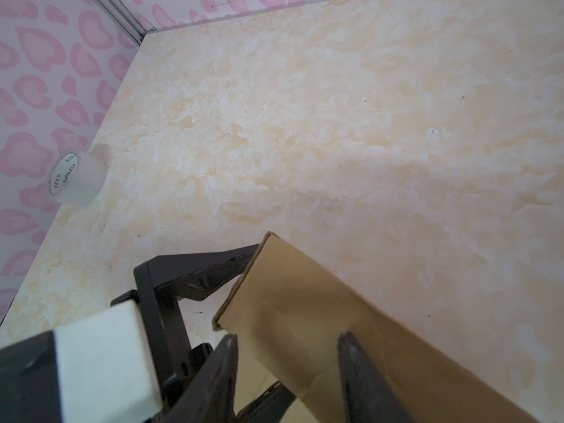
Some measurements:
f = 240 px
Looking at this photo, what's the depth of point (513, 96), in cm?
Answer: 23.2 cm
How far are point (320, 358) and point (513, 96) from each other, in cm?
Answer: 30.3 cm
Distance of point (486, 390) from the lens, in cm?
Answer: 8.0 cm
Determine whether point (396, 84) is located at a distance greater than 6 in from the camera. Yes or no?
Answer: yes
